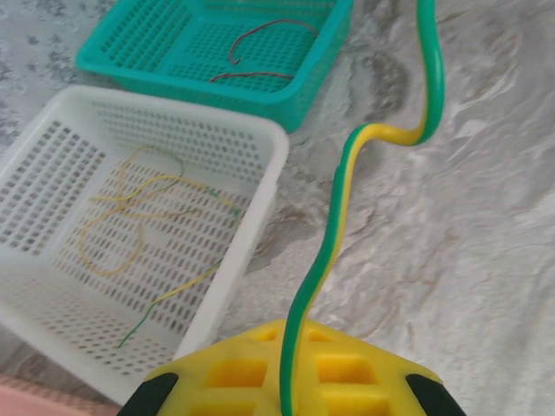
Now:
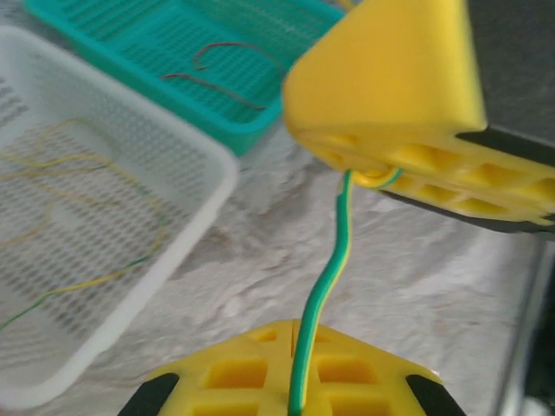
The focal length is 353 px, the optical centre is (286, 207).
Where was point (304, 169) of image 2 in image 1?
[367, 120]
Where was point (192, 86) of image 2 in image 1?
[234, 81]
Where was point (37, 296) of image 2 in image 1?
[150, 310]
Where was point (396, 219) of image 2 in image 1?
[490, 138]
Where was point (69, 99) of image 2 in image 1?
[131, 131]
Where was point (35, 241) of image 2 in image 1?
[138, 263]
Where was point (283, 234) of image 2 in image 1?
[361, 193]
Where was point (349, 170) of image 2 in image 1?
moved
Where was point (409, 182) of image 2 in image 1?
moved
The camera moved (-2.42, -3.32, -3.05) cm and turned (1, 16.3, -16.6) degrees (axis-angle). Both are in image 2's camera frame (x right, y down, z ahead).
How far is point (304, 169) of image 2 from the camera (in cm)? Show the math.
In image 1: (367, 120)
Lens distortion: small
Without the rotation = (367, 120) rotated by (-1, -16.3, 16.6) degrees = (286, 141)
Disparity in y = 141 − 169 = -28 px
Pixels from centre = 141 − 207 = -66 px
Depth = (focal length × move down − pixels from centre × move ahead) ÷ disparity = (353 × (-3.32) − (-66) × (-3.05)) ÷ (-28) = (-1171.96 − 201.3) ÷ (-28) = -1373.26 ÷ (-28) = 49.0 cm
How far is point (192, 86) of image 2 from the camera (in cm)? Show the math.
In image 1: (234, 81)
Lens distortion: small
Without the rotation = (234, 81) rotated by (-1, -16.3, 16.6) degrees = (168, 54)
Disparity in y = 54 − 86 = -32 px
Pixels from centre = 54 − 207 = -153 px
Depth = (focal length × move down − pixels from centre × move ahead) ÷ disparity = (353 × (-3.32) − (-153) × (-3.05)) ÷ (-32) = (-1171.96 − 466.65) ÷ (-32) = -1638.61 ÷ (-32) = 51.2 cm
